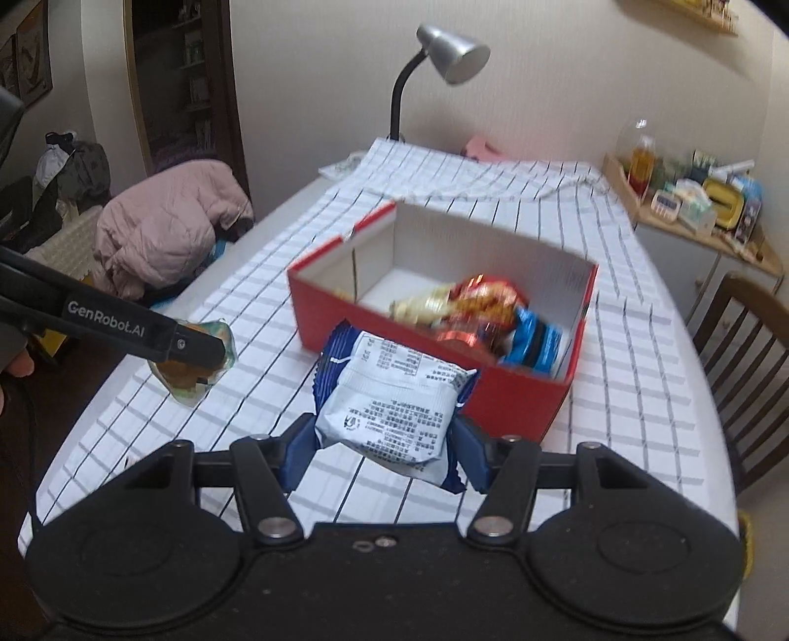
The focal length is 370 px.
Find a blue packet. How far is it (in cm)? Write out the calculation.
Position in the image: (387, 399)
Edges: (377, 462), (417, 351)
Span in pixels = sqrt((417 - 377)^2 + (462 - 351)^2) = 118 px
Real span: about 5.0 cm
Distance from the camera = focal length * real span / span in pixels = 370 * 5.0 / 118 = 15.7 cm
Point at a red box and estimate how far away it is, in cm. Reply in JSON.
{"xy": [404, 250], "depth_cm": 52.3}
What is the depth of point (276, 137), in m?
1.15
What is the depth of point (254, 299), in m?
0.50
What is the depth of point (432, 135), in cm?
103.5
